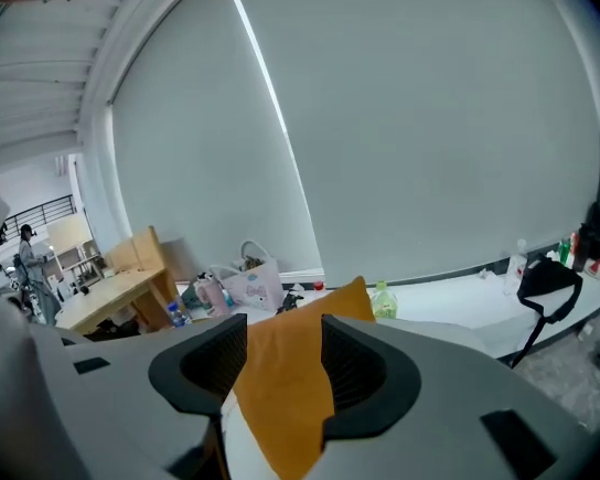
### How far is pixel (351,119) from me, looking through this camera, in m?
0.44

### If I'm looking through this camera, how far away is pixel (288,304), in m?
0.75

### Ranking pixel (384,156) and pixel (392,289) by distance from the camera, which comes out farther?
pixel (392,289)

### What is the true 3D distance from pixel (319,110) to pixel (351,119), in m?
0.11

### Has pixel (304,163) got more than 0.3 meters of space between it and the camera?
Yep

### Find out if pixel (319,110) is farther than 0.2 meters from the camera
Yep

